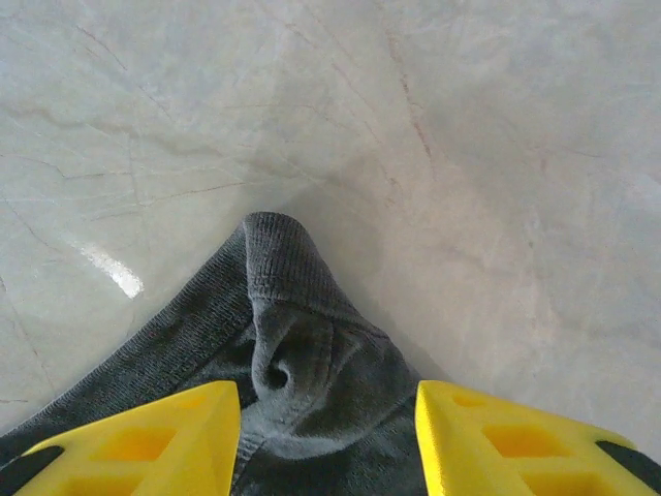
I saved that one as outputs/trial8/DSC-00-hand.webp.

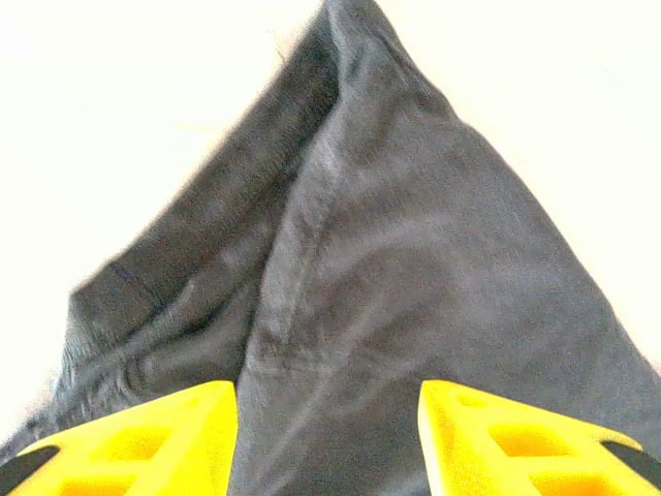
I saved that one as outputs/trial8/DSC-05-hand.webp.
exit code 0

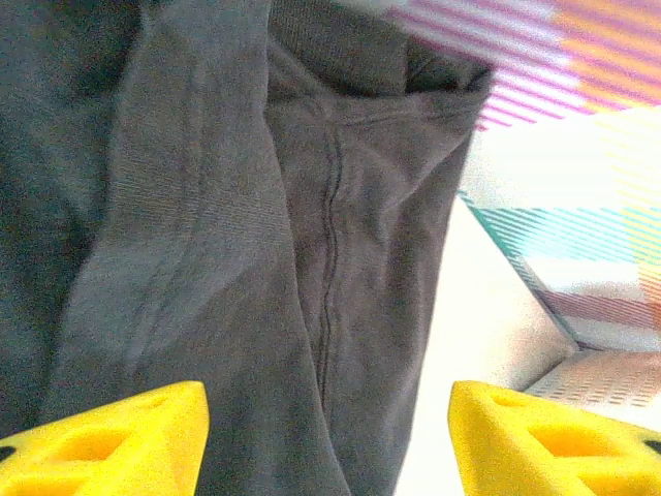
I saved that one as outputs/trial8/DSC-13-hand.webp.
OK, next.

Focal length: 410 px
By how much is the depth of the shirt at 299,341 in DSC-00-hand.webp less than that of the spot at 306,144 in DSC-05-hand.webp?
4.7cm
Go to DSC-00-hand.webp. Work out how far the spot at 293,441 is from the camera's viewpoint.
~13.4cm
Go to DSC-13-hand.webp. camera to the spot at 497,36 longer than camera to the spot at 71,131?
Yes
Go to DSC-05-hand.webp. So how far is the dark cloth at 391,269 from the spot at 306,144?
~6.8cm
